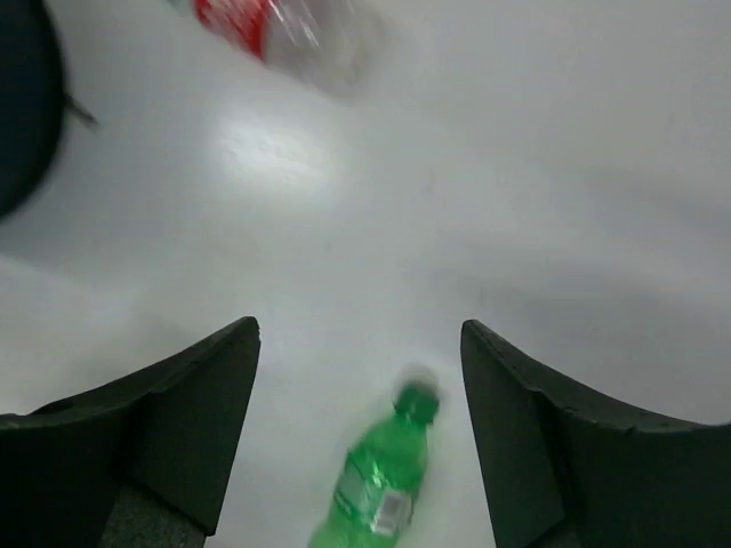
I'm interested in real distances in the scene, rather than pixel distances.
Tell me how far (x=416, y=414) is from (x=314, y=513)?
13.8 cm

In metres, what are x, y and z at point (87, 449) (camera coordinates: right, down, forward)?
(-0.041, 0.026, 0.064)

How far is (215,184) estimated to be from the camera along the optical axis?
329mm

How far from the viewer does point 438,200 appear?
1.039 feet

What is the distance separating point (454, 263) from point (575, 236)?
8.6 cm

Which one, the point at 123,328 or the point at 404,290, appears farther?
the point at 123,328

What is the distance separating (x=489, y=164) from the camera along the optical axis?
0.309 meters

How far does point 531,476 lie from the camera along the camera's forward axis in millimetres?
82

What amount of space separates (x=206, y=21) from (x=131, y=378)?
24.7 cm

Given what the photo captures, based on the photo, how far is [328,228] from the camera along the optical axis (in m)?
0.327

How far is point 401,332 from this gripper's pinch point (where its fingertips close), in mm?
192

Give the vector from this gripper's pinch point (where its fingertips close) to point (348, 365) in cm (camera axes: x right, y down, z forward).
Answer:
(-1.5, 5.4, 19.7)

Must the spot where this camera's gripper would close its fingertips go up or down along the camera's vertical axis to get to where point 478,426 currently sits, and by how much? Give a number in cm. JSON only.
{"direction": "down", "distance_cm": 2.5}

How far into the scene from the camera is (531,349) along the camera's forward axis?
0.331 meters

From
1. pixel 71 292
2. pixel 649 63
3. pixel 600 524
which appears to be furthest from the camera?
pixel 71 292

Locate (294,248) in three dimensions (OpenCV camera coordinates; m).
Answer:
(-0.060, -0.017, 0.332)

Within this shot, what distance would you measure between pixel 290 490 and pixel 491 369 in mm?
321

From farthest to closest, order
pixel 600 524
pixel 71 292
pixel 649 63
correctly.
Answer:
pixel 71 292 > pixel 649 63 > pixel 600 524

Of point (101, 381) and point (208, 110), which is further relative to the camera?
point (101, 381)

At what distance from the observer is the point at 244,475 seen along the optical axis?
372 millimetres

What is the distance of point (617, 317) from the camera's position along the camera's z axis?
1.053 feet

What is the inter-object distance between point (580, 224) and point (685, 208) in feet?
0.230

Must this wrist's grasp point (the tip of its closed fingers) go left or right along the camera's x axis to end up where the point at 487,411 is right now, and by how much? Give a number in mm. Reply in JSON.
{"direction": "right", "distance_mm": 35}

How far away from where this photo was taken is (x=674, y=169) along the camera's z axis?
0.299m

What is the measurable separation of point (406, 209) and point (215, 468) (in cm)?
23.6

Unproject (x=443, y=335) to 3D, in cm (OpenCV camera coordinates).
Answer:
(5.1, 4.8, 33.4)

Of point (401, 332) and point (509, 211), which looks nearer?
point (509, 211)
